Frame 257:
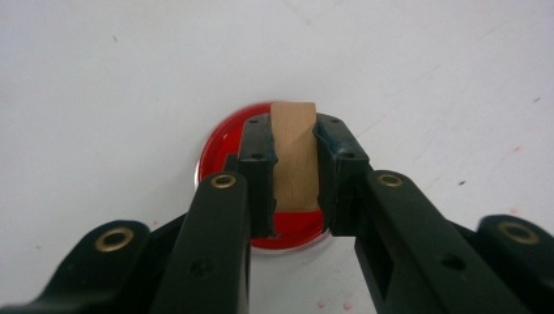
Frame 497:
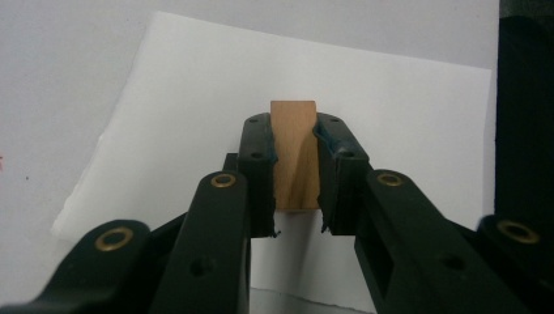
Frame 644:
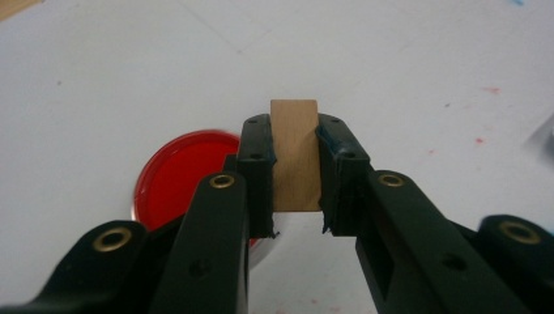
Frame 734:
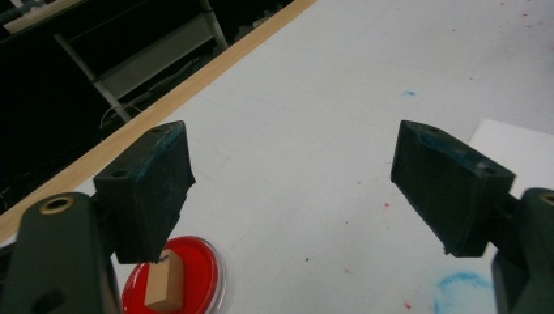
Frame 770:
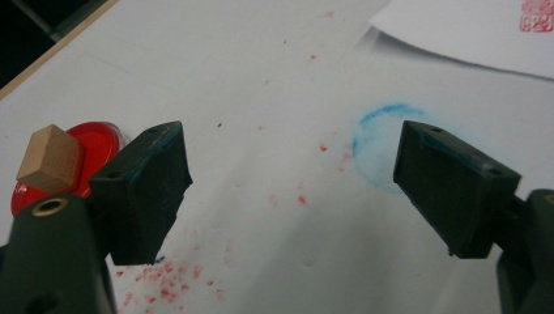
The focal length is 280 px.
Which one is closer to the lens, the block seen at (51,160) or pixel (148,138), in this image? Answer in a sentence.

From the camera's viewpoint, the closer of the block seen at (51,160) and pixel (148,138) is pixel (148,138).

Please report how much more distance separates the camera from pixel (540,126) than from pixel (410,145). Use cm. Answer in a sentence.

In this image, pixel (540,126) is behind pixel (410,145) by roughly 2.1 centimeters.

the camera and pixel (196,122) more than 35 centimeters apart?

No

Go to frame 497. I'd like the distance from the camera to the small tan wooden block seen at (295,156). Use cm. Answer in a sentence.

The range from the camera to the small tan wooden block seen at (295,156) is 9.8 centimeters.

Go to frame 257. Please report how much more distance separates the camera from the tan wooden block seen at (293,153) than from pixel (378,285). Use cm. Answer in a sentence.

From the camera, the tan wooden block seen at (293,153) is more distant than pixel (378,285) by 3.1 centimeters.

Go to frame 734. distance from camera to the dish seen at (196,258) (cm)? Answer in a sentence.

Looking through the camera, the dish seen at (196,258) is about 21.8 centimeters away.

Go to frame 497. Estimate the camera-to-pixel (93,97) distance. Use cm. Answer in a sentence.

From the lens, pixel (93,97) is about 11.7 centimeters away.

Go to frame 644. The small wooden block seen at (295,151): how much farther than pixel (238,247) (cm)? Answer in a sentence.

Behind pixel (238,247), at a greater camera distance, sits the small wooden block seen at (295,151), by 4.6 centimeters.

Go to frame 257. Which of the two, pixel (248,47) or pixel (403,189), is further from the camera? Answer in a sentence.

Measured from the camera, the farther of pixel (248,47) and pixel (403,189) is pixel (248,47).

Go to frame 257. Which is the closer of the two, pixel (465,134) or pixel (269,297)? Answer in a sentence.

Between pixel (465,134) and pixel (269,297), the one closer to the camera is pixel (269,297).

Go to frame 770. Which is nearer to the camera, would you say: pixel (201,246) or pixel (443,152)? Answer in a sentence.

Between pixel (201,246) and pixel (443,152), the lens is nearest to pixel (443,152).

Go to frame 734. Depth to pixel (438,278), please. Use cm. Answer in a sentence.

The camera is separated from pixel (438,278) by 17.7 centimeters.

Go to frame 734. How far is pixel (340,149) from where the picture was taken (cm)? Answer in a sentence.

Measured from the camera, pixel (340,149) is 27.0 centimeters away.

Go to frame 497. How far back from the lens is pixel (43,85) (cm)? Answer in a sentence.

Pixel (43,85) lies at roughly 11.8 centimeters from the camera.

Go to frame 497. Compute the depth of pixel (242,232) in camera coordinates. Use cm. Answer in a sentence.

The camera sees pixel (242,232) at a depth of 6.0 centimeters.

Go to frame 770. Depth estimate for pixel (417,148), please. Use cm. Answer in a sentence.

The z-distance from the camera to pixel (417,148) is 9.3 centimeters.

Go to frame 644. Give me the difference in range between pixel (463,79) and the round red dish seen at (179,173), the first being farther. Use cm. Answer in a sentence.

The front-to-back separation from the round red dish seen at (179,173) back to pixel (463,79) is 4.0 centimeters.

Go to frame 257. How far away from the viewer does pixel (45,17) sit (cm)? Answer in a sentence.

Relative to the camera, pixel (45,17) sits at a depth of 19.0 centimeters.

